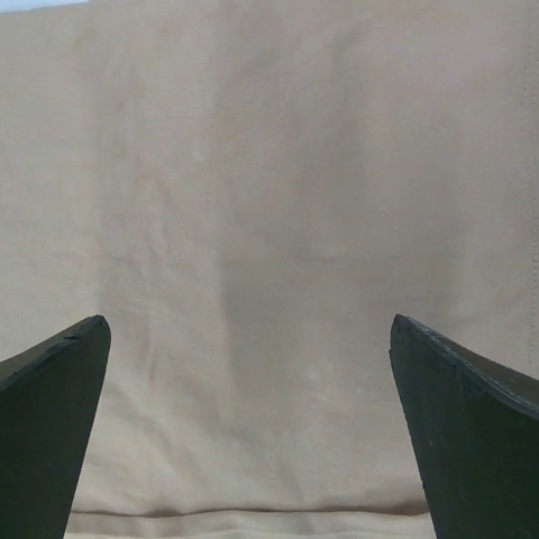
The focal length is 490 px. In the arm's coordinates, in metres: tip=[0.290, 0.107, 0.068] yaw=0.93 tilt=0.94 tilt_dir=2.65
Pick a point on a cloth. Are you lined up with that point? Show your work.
Cloth: at (246, 174)
Going straight down, the gripper lands at: (277, 317)
Error right in the picture ≈ -0.013 m
Error up in the picture ≈ 0.061 m
Picture right, in the arm's axes = (cos(yaw), sin(yaw)) = (cos(0.93), sin(0.93)) = (0.598, 0.802)
Picture up, in the arm's axes = (-sin(yaw), cos(yaw)) = (-0.802, 0.598)
Move = error right * picture right + error up * picture up = -0.013 * (0.598, 0.802) + 0.061 * (-0.802, 0.598) = (-0.057, 0.026) m
Goal = tip + move = (0.290, 0.107) + (-0.057, 0.026) = (0.233, 0.133) m
Length of the move = sqrt((-0.057)^2 + 0.026^2) = 0.063 m
Lined up (within 0.02 m)? 0.063 >= 0.02, so no
